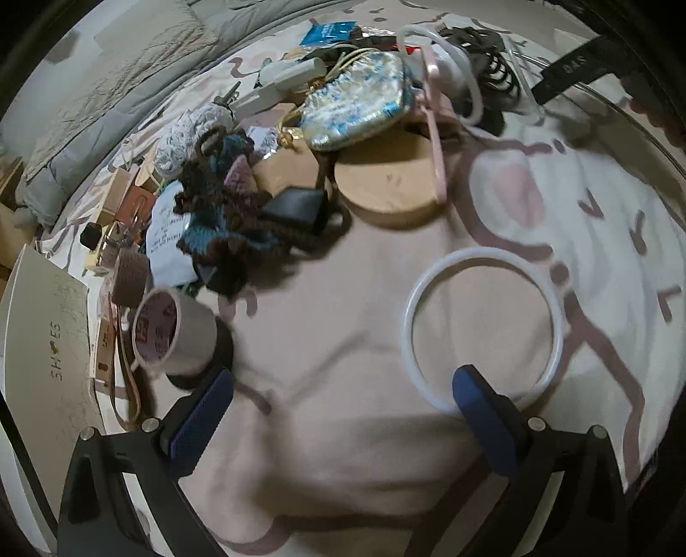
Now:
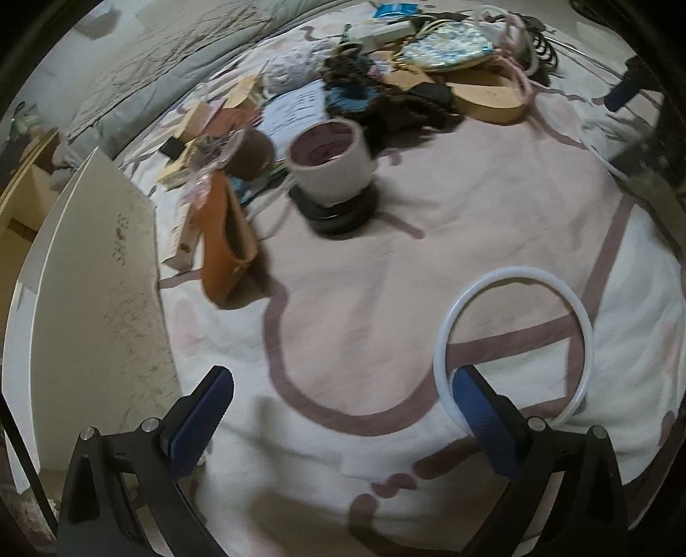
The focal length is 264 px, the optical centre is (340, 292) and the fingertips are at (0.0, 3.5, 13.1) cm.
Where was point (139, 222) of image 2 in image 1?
[71, 321]
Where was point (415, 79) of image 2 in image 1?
[295, 164]
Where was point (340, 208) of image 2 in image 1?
[192, 382]
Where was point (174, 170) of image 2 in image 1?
[93, 263]
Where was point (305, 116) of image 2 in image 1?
[173, 236]
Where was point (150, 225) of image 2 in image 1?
[82, 319]
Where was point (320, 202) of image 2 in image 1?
[175, 375]
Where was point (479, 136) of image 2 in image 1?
[358, 265]
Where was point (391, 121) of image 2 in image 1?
[244, 257]
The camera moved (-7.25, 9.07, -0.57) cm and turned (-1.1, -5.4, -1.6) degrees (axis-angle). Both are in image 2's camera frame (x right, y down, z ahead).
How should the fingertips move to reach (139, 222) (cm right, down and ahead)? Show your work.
In image 1: (71, 321)
Lens distortion: too large to triangulate
Estimated depth: about 20.0 cm
Right of the camera: about -20.1 cm
Down from the camera: about -7.1 cm
Offset = (right, down, depth) - fingertips = (-20.1, -7.1, 20.0) - (0.0, 3.5, 13.1) = (-20.1, -10.6, 6.9) cm
Would the fingertips close on that exact spot? no
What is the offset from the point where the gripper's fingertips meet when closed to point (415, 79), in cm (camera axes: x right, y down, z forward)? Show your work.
In image 1: (295, 164)
Lens distortion: too large to triangulate
Estimated depth: about 15.4 cm
Right of the camera: about 6.0 cm
Down from the camera: about -17.2 cm
Offset = (right, down, depth) - fingertips = (6.0, -17.2, 15.4) - (0.0, 3.5, 13.1) = (6.0, -20.7, 2.3) cm
Would the fingertips close on that exact spot? no
